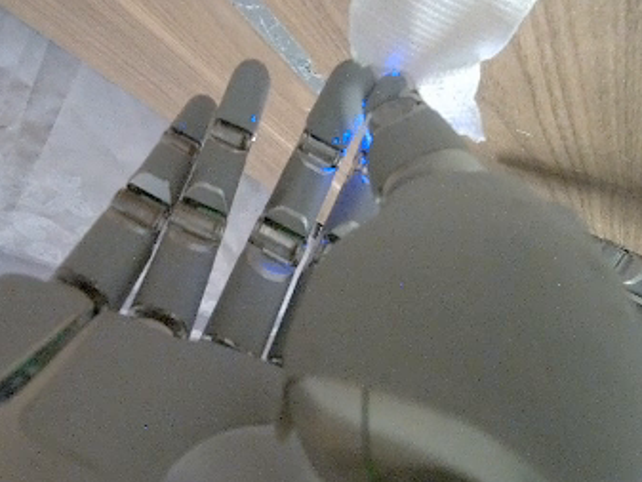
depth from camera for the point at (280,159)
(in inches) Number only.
17.4
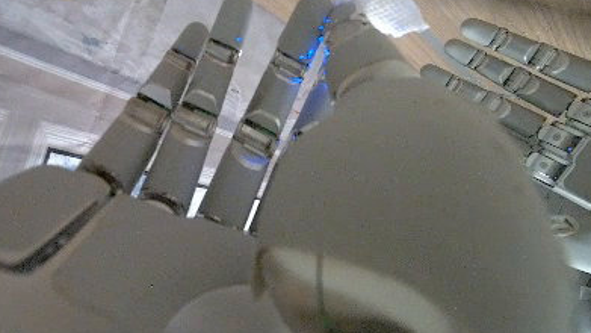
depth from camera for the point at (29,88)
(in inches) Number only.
14.0
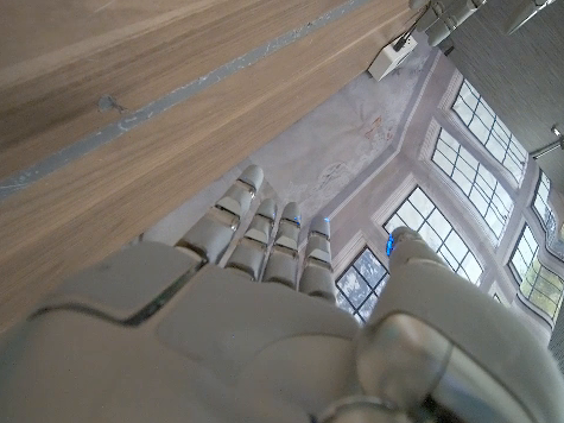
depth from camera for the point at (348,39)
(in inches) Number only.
19.1
